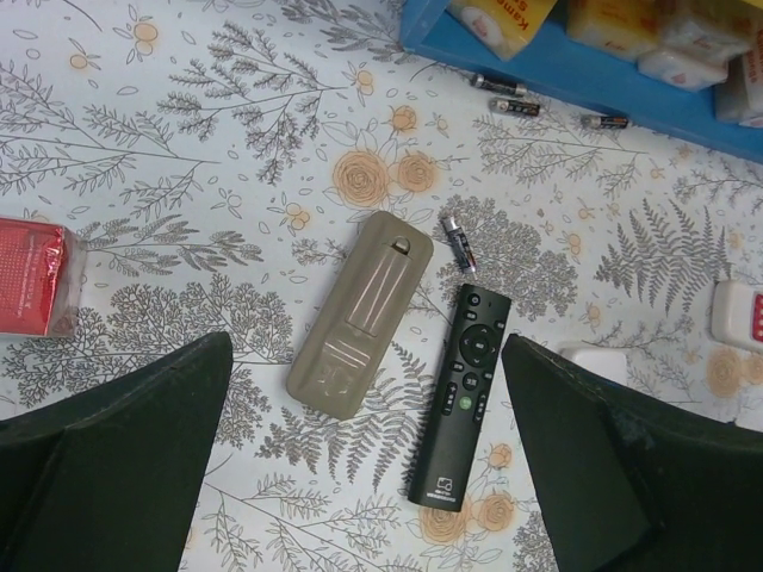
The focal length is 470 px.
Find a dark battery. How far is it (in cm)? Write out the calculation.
Pixel: (458, 241)
Endpoints: (448, 215), (470, 271)
Apparent size = √((470 - 448)² + (271 - 215)²) = 60 px
Physical size ≈ 4.2 cm
Depth = focal length · physical size / apparent size = 470 · 4.2 / 60 = 32.9 cm
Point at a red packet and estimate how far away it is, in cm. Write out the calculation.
Pixel: (37, 277)
Endpoints: (42, 222), (42, 336)
Apparent size = 336 - 222 = 114 px
Physical size ≈ 5.5 cm
Depth = focal length · physical size / apparent size = 470 · 5.5 / 114 = 22.7 cm
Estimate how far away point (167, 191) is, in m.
0.28
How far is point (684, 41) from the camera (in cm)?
34.7
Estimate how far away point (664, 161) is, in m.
0.40
